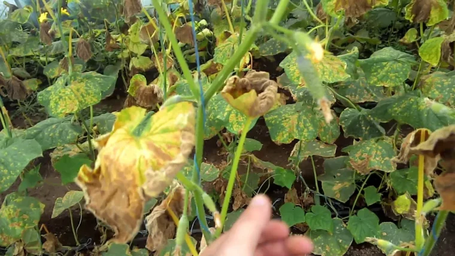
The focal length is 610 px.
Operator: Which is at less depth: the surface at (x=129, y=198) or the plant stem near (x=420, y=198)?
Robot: the surface at (x=129, y=198)
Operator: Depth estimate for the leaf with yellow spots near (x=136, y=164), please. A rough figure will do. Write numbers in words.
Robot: sixty-two centimetres
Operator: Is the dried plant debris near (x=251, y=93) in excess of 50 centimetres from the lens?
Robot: yep
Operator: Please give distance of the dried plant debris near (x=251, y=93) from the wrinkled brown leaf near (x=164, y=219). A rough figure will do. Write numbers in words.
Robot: twenty-two centimetres
